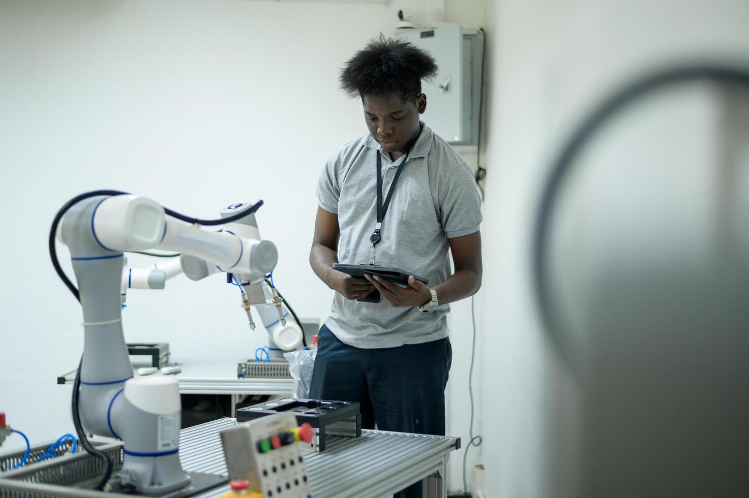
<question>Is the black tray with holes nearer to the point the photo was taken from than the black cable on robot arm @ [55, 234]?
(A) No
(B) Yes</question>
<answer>(A)</answer>
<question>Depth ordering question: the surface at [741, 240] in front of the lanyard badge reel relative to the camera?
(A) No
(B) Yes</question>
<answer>(B)</answer>
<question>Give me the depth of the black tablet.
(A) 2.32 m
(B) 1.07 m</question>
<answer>(A)</answer>
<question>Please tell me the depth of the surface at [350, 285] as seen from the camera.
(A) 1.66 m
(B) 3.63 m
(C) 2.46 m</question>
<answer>(C)</answer>
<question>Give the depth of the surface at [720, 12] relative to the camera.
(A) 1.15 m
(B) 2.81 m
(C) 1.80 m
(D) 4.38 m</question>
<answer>(C)</answer>
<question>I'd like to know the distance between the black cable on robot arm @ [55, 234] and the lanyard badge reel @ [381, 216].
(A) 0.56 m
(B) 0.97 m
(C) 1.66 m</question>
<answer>(B)</answer>
